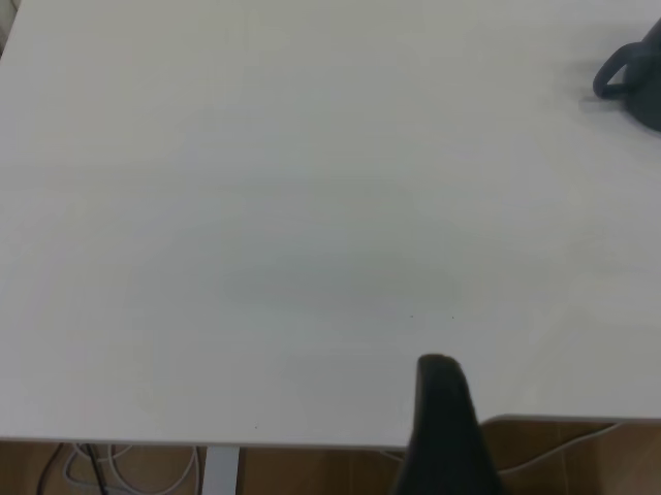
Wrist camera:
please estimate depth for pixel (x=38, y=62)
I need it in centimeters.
58.7
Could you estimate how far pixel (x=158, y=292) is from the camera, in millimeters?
488
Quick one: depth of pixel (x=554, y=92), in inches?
22.8
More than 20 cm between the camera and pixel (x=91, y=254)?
yes
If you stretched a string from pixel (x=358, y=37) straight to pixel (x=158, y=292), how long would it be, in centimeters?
30.8
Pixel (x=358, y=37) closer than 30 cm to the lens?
no
